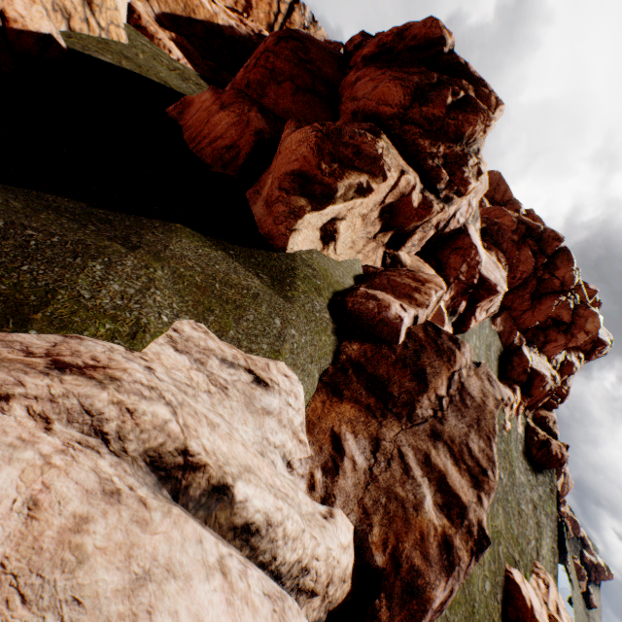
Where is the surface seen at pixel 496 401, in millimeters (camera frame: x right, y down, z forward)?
(3565, 1750, 5988)

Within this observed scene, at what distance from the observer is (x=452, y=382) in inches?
225

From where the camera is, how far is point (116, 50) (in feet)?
57.5

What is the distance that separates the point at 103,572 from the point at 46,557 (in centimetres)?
25

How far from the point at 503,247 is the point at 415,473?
42778mm

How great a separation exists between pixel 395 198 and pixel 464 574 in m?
7.68

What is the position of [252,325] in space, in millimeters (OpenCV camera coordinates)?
(-795, 191, 4207)

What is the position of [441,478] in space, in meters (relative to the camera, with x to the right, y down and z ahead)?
(1.88, 2.42, 4.48)

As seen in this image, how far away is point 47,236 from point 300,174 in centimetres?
478

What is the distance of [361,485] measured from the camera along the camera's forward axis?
393 cm

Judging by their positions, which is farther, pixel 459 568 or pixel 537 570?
pixel 537 570

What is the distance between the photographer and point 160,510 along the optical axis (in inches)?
66.7

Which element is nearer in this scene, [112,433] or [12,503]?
[12,503]

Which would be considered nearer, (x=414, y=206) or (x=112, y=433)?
(x=112, y=433)

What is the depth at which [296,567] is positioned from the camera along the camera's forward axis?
261cm

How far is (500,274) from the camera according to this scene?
24.1 m

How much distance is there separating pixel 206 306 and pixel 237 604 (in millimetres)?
3000

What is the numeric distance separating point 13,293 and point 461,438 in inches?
240

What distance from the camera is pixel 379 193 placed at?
774 centimetres

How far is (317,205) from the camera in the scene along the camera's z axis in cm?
651

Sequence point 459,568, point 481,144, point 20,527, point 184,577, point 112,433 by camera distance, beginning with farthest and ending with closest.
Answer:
1. point 481,144
2. point 459,568
3. point 112,433
4. point 184,577
5. point 20,527

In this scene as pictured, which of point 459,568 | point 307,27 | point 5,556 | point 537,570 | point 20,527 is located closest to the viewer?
point 5,556

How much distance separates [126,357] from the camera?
9.16 feet
